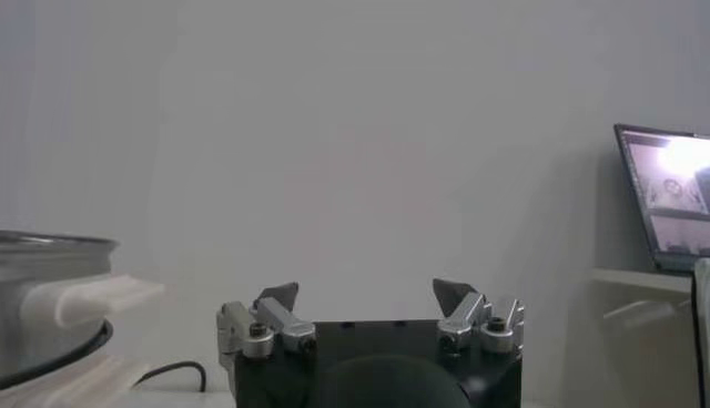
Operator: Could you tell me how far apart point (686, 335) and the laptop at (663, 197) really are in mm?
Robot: 226
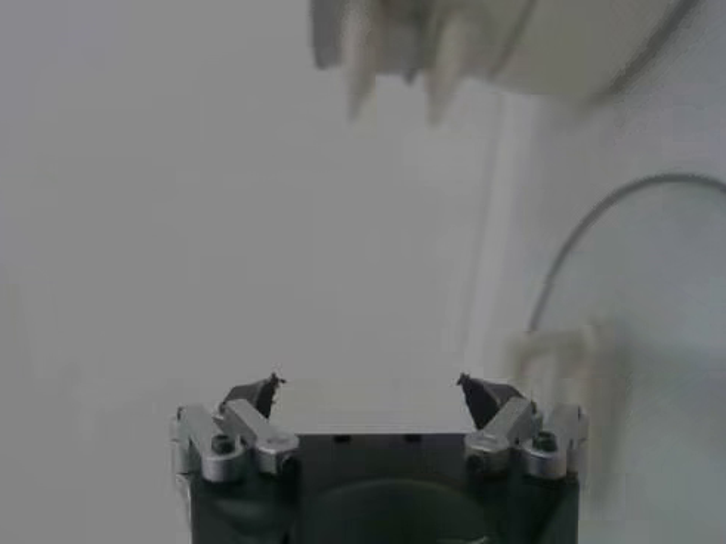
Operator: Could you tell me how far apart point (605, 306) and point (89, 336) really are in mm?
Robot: 562
